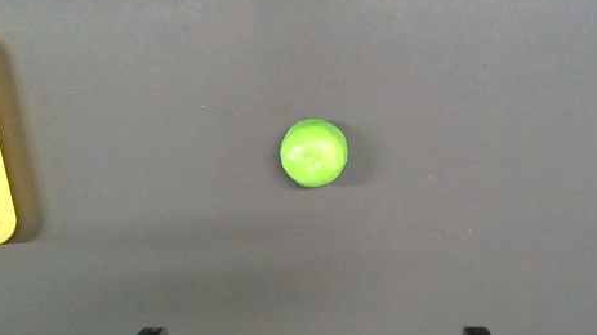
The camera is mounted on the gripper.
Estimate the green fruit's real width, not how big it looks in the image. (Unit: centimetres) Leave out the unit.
7.5

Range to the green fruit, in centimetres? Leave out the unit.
54.4

